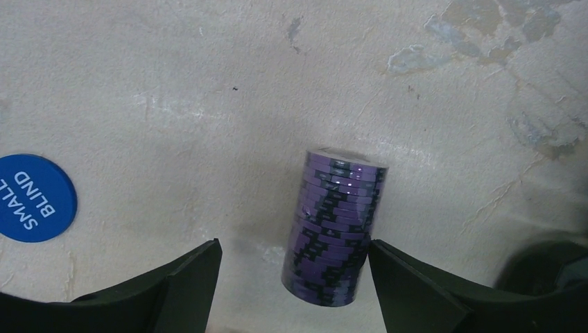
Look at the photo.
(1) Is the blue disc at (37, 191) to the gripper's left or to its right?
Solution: The answer is left.
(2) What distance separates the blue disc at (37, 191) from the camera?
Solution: Approximately 160 millimetres.
